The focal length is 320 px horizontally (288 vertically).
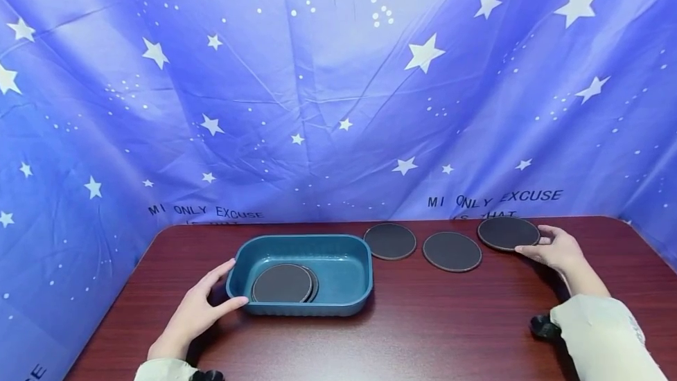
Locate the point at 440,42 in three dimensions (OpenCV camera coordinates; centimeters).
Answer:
(12.8, -20.5, 43.1)

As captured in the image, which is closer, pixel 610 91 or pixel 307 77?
pixel 307 77

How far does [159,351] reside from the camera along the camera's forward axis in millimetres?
423

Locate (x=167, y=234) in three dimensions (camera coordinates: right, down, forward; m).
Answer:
(-0.406, 0.115, 0.742)

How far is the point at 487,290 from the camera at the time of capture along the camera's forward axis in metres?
0.56

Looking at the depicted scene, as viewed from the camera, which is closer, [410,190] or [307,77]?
[307,77]

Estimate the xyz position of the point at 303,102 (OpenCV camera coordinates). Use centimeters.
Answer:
(-5.3, -14.4, 49.1)

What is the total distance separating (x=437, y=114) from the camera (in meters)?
0.52

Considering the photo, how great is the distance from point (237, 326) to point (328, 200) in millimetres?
306

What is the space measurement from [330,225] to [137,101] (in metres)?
0.45

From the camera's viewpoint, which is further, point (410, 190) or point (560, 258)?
point (410, 190)

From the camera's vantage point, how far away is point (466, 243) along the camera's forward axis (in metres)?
0.64

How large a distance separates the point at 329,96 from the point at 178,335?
440mm

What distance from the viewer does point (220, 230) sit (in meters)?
0.74

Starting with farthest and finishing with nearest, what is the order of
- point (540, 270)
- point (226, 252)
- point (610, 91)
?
point (226, 252), point (540, 270), point (610, 91)

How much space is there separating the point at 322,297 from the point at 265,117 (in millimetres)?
343

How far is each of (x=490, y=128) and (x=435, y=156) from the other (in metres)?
0.10

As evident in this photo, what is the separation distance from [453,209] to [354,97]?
0.36 m

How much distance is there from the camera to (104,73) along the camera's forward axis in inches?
19.40

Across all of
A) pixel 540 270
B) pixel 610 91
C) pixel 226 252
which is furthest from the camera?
pixel 226 252

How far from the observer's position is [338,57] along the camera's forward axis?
0.44 metres

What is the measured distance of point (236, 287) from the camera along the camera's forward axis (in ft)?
1.94

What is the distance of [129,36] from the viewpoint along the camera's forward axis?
47.6 centimetres
